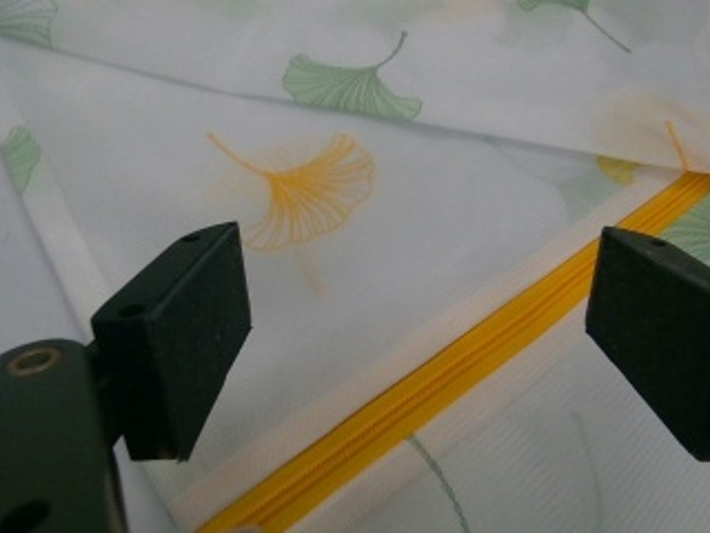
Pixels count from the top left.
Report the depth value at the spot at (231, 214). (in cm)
roughly 15.6 centimeters

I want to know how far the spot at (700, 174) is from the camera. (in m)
roughly 0.162 meters

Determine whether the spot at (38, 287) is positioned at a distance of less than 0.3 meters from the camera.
yes

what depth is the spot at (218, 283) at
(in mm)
roughly 92 millimeters

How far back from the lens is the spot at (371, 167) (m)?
roughly 0.165 meters

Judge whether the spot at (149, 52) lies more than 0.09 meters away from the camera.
yes

